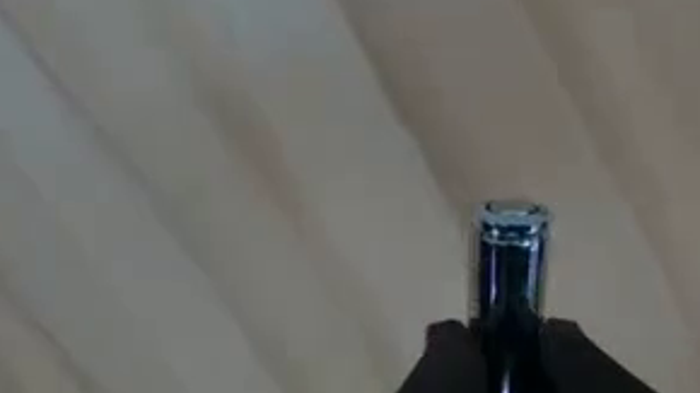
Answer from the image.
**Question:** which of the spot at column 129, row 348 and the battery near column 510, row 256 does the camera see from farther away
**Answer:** the spot at column 129, row 348

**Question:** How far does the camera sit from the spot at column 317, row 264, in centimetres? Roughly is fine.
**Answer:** about 15 centimetres

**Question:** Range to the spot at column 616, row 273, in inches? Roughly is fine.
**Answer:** about 6 inches

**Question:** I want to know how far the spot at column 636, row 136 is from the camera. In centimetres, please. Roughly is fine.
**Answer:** about 14 centimetres

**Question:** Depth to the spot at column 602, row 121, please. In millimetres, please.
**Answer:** about 138 millimetres

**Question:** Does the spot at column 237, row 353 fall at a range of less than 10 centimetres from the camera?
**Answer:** no

